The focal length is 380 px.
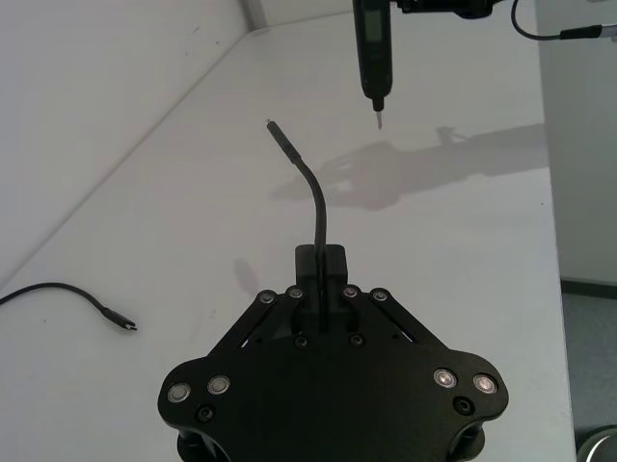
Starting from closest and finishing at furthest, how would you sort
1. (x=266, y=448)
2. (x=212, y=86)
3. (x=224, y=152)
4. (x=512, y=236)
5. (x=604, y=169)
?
(x=266, y=448), (x=512, y=236), (x=224, y=152), (x=212, y=86), (x=604, y=169)

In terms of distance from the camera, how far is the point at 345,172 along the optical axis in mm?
379

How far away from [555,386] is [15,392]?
15.69 inches

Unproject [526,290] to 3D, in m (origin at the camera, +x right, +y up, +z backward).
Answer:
(0.139, -0.036, -0.238)

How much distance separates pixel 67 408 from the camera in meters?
0.29

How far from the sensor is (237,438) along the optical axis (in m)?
0.09

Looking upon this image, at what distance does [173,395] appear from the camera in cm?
10.3

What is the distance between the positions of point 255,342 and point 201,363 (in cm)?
2.4

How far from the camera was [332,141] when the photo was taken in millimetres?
428

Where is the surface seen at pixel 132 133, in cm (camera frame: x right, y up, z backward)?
(-27.0, 15.3, -58.1)

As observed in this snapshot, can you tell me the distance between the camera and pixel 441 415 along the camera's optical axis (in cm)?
9.5

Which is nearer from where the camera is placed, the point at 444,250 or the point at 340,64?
the point at 444,250

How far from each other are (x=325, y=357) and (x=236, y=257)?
0.24 m

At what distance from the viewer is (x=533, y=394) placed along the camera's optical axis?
0.647 feet

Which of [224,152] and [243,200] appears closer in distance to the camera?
[243,200]

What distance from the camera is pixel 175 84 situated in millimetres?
670

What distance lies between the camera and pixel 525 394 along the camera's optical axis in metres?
0.20

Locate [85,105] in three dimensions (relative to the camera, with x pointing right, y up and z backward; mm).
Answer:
(-296, 170, -500)

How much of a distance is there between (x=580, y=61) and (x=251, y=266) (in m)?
0.77

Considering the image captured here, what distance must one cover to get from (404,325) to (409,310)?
0.12m

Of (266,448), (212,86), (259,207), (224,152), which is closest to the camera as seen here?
(266,448)

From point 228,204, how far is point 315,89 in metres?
0.24
